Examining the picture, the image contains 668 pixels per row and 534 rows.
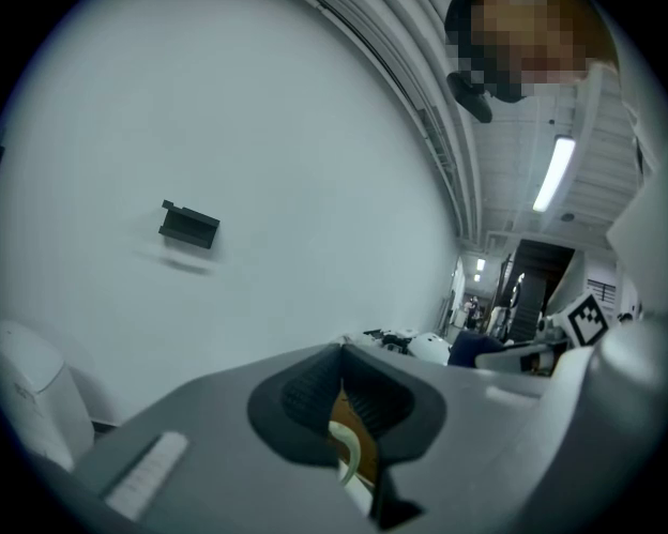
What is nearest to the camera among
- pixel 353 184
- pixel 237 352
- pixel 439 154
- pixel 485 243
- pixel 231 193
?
pixel 231 193

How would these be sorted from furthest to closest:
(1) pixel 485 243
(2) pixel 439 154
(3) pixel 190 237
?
(1) pixel 485 243, (2) pixel 439 154, (3) pixel 190 237

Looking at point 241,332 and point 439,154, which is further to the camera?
point 439,154

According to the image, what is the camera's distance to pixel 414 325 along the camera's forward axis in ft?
6.67

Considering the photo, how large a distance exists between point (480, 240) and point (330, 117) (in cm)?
389.5

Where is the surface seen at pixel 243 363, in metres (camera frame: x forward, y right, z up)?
(0.608, -0.406, -0.430)

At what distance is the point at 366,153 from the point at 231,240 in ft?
2.93

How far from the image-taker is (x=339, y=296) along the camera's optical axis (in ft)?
3.03

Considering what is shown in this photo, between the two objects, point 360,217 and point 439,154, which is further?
point 439,154

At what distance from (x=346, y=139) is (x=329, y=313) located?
3.201 feet

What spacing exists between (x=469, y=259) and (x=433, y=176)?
11.084 ft

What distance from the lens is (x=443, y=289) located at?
296.6cm

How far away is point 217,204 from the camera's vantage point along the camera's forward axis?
0.46 metres

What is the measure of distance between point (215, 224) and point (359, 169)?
0.79 metres

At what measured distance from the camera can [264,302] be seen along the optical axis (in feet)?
2.10

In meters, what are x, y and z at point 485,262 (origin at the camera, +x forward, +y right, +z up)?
(3.433, 4.160, 0.117)

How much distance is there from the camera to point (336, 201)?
78.9 centimetres

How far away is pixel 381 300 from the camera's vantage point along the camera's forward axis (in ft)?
4.12

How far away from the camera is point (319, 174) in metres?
0.69

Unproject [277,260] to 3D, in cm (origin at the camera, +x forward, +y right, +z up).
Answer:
(64.6, -23.2, 2.6)

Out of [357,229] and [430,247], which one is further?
[430,247]

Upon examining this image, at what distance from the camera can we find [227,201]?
18.91 inches

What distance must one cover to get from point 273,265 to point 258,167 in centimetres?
38.9
